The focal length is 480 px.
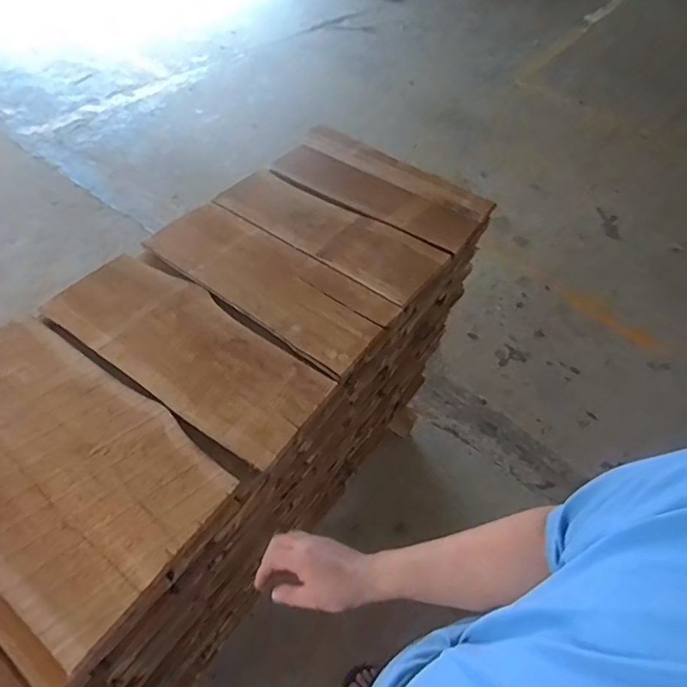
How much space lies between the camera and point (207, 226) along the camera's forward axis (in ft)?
3.522

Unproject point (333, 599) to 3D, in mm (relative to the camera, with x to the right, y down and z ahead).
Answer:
(-11, 295, 551)

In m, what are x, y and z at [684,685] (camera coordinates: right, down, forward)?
(0.151, 0.152, 0.209)

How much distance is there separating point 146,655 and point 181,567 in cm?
21.4

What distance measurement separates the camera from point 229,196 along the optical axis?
1157 millimetres

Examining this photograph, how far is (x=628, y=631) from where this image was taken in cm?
24.5

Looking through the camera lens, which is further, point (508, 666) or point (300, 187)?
point (300, 187)

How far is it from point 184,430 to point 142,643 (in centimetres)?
30.8

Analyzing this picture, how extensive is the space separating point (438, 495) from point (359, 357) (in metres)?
0.958

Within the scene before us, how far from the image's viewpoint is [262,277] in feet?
3.165

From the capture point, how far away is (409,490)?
1608mm

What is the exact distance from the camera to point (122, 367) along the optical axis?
81.9 cm

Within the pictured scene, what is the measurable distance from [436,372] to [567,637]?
1.667 meters

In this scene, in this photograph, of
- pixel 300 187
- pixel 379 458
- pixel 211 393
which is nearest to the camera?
pixel 211 393

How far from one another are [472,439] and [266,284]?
1183 mm

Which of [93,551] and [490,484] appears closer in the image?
[93,551]

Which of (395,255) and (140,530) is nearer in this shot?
(140,530)

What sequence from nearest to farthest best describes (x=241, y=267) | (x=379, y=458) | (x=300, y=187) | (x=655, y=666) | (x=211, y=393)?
(x=655, y=666)
(x=211, y=393)
(x=241, y=267)
(x=300, y=187)
(x=379, y=458)

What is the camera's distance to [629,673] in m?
0.230

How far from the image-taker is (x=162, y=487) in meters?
0.683

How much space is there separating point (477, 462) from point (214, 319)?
4.029 feet

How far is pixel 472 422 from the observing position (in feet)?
6.137

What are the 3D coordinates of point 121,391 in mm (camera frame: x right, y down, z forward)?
(-362, 77, 787)
